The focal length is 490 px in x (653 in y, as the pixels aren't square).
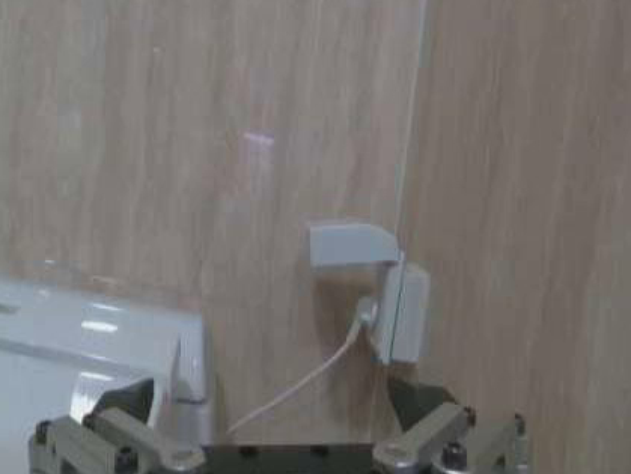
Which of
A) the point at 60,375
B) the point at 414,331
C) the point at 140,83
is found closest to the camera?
the point at 60,375

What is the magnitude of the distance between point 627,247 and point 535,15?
210mm

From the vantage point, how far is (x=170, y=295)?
74.3 centimetres

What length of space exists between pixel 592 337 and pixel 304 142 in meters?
0.489

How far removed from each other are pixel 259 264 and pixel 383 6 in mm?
356

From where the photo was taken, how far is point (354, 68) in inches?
30.23

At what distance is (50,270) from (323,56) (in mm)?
494

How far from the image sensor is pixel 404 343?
2.026 ft

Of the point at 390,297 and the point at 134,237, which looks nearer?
the point at 390,297

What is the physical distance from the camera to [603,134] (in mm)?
365

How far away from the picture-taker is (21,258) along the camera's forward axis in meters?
0.701

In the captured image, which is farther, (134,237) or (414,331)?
(134,237)

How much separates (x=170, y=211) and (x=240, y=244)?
0.380 ft

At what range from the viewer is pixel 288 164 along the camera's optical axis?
760 mm

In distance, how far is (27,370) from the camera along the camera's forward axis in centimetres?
34.4

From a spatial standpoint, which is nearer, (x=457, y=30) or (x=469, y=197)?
(x=469, y=197)

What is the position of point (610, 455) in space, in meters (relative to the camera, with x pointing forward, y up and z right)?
(0.321, -0.101, 0.180)

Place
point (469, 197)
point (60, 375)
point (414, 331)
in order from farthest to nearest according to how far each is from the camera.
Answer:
point (414, 331) > point (469, 197) > point (60, 375)

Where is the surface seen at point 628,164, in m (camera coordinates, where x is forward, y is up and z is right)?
(0.339, 0.035, 0.201)

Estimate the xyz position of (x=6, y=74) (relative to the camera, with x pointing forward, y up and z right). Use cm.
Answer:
(69.3, 19.0, -47.8)

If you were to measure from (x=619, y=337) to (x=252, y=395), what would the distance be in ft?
1.756

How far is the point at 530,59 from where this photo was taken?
46.9 cm

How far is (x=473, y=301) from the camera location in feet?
1.676
